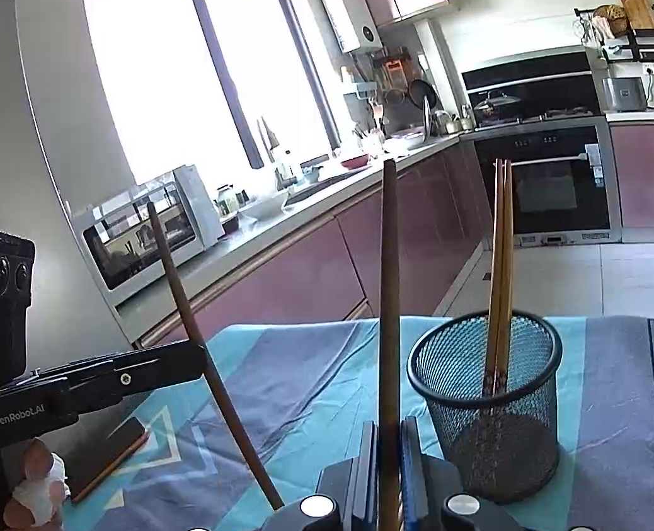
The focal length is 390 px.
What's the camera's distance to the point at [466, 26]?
2.142 m
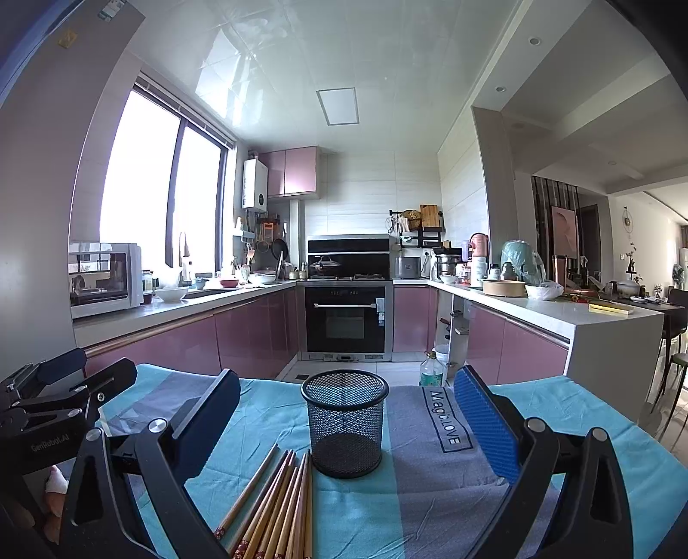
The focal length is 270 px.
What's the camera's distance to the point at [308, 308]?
2.341 m
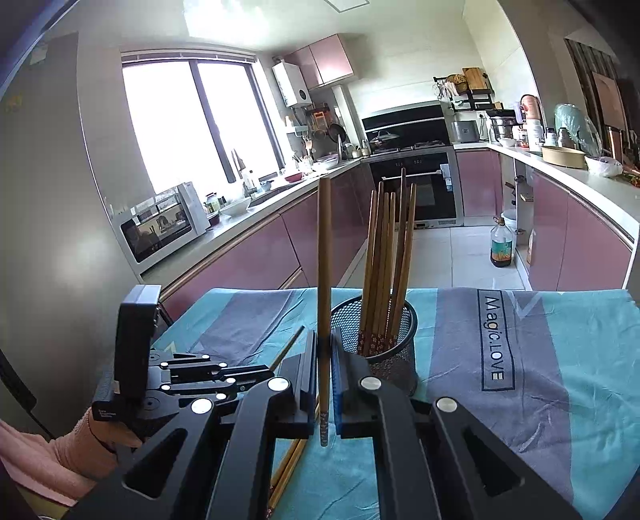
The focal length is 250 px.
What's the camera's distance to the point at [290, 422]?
0.062 m
